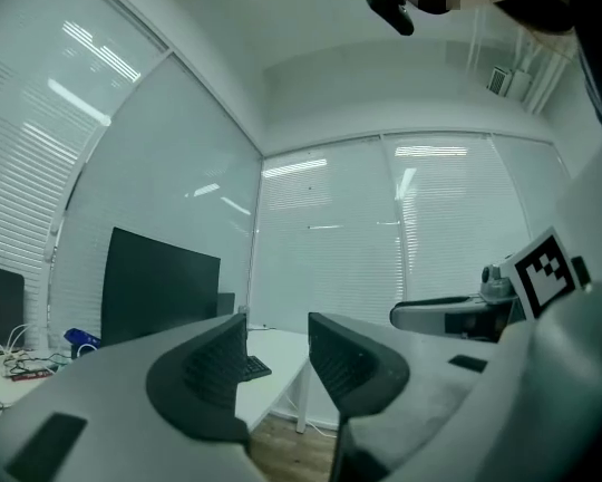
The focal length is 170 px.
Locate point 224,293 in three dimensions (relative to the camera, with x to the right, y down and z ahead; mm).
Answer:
(-482, 347, 987)

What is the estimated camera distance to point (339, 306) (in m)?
1.134

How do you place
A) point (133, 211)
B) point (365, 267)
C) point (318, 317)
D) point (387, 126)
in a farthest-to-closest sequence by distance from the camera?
point (387, 126), point (365, 267), point (133, 211), point (318, 317)

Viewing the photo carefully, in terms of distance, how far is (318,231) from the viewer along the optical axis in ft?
4.236

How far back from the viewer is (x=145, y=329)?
382 mm

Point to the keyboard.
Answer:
(253, 367)

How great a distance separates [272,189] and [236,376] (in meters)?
1.535

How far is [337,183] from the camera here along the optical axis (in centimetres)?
133.4

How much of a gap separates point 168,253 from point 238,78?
171.3 cm

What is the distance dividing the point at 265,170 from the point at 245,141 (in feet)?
1.152

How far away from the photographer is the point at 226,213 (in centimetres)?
109.8

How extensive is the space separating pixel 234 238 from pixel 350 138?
1.330 m

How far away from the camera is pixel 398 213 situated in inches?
45.36

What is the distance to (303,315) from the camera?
3.868ft

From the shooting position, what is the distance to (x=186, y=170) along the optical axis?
0.760 meters

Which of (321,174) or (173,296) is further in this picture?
(321,174)

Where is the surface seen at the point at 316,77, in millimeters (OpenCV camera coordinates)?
(269, -2151, 1691)

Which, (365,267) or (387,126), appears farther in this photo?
(387,126)
